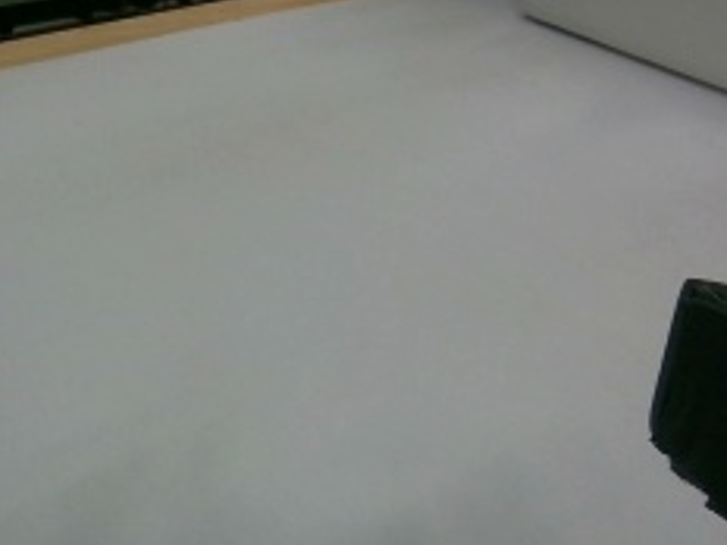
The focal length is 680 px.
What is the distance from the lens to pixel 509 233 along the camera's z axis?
0.285 m

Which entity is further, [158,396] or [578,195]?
[578,195]

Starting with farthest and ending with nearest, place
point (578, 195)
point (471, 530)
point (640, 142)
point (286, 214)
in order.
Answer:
point (640, 142) → point (578, 195) → point (286, 214) → point (471, 530)

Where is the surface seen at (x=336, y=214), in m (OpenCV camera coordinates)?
(-0.012, -0.024, 0.283)

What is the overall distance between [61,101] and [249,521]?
263mm

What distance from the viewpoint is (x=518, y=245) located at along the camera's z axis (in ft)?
0.917

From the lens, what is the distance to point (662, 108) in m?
0.394

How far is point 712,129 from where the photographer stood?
1.240ft

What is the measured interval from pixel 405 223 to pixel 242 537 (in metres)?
0.152

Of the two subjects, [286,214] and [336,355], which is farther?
[286,214]

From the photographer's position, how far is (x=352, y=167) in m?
0.313

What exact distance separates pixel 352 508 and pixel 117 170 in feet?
0.622

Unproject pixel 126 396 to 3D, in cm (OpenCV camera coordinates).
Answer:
(-7.1, 3.7, 19.5)

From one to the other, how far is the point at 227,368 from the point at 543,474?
96 millimetres

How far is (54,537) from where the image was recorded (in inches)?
6.25

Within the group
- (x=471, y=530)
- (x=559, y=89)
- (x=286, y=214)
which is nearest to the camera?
(x=471, y=530)

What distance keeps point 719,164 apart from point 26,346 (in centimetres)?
31.7

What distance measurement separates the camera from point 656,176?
1.095 feet

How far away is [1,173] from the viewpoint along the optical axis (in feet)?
0.922

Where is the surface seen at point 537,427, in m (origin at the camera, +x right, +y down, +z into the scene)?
(0.049, 0.045, 0.208)

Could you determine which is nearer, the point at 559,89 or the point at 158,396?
the point at 158,396

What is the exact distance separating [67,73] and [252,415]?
10.56 inches

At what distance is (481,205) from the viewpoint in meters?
0.300
